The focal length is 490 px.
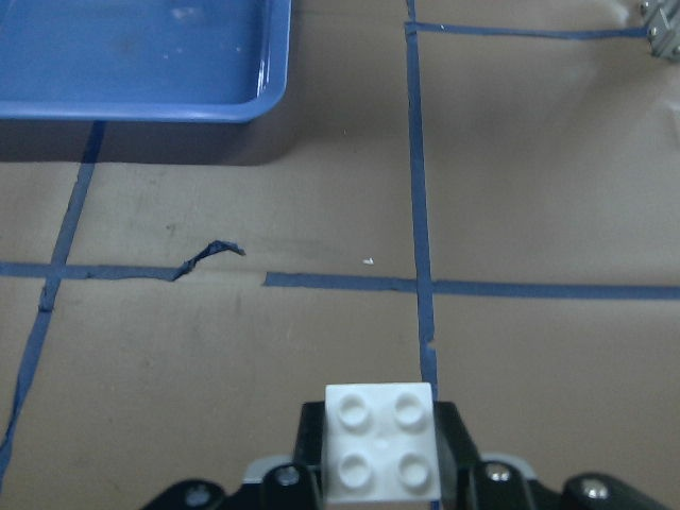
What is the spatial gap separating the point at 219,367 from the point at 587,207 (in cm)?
27.6

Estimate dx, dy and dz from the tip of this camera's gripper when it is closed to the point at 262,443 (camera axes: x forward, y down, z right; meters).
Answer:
(0.119, 0.049, -0.056)

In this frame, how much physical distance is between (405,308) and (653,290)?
0.553ft

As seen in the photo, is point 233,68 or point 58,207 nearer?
point 58,207

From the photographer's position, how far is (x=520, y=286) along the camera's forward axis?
0.327 m

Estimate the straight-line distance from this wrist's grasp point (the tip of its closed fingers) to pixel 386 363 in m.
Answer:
0.142

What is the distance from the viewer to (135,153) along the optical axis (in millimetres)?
360

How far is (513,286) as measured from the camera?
0.327 meters

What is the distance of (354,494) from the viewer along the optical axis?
0.441 feet

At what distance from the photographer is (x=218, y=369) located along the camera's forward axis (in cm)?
29.6

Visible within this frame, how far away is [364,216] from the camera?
1.133 ft

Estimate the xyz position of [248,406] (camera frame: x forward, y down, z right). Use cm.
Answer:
(28.7, 8.8, -5.5)

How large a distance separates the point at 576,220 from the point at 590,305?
0.210ft

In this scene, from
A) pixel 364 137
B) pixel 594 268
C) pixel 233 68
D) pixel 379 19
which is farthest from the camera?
pixel 379 19

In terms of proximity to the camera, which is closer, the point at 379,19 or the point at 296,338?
the point at 296,338

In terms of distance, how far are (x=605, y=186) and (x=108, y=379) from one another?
0.362 metres

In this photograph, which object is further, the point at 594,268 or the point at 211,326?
the point at 594,268

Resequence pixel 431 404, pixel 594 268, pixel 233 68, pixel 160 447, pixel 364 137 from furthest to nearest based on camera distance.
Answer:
pixel 233 68 > pixel 364 137 > pixel 594 268 > pixel 160 447 > pixel 431 404

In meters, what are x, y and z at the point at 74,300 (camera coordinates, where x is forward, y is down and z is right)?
(0.311, 0.028, -0.169)

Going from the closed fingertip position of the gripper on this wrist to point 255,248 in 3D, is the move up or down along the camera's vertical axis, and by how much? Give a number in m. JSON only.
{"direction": "up", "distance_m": 0.062}

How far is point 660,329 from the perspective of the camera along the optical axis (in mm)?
317

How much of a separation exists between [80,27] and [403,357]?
380 millimetres

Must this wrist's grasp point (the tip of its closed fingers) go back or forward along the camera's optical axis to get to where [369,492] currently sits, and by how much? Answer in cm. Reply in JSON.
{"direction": "back", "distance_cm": 2.5}

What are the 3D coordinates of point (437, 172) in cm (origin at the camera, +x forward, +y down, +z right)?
(36.4, -6.1, 7.0)

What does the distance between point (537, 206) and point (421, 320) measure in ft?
0.407

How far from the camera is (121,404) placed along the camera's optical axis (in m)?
0.285

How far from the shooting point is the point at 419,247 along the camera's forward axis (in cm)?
33.7
